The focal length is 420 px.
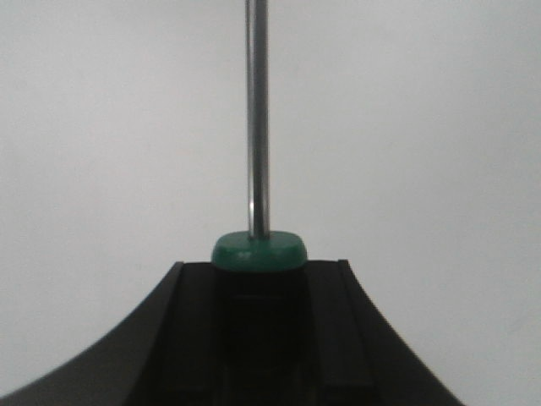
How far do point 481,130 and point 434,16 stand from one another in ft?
0.24

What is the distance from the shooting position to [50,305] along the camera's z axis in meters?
0.23

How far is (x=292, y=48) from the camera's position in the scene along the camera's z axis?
0.821 ft

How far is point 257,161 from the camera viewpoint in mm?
106

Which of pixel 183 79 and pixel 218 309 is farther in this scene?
pixel 183 79

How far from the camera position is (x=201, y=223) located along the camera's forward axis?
0.782 feet

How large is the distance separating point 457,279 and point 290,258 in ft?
0.59

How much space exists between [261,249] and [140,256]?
14.8 cm

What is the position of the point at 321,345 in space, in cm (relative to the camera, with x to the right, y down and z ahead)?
(1.0, 2.8, 7.3)

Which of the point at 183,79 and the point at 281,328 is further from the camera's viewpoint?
the point at 183,79

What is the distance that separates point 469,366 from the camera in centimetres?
23.8

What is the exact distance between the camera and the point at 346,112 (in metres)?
0.25

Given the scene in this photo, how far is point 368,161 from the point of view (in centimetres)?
24.6

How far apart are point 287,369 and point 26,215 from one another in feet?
0.65

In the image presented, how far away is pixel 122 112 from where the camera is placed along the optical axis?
242mm

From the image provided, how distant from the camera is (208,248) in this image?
0.24 meters

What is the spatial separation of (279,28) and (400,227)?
0.14 meters

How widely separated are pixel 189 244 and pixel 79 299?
2.63 inches

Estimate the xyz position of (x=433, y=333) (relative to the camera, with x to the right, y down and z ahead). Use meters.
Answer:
(0.097, 0.085, 0.238)

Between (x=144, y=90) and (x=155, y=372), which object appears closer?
(x=155, y=372)

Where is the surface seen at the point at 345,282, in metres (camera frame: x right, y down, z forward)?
(0.019, 0.023, 0.096)

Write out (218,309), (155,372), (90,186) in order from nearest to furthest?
(155,372)
(218,309)
(90,186)

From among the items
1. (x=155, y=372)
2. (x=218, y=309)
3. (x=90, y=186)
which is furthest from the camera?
(x=90, y=186)
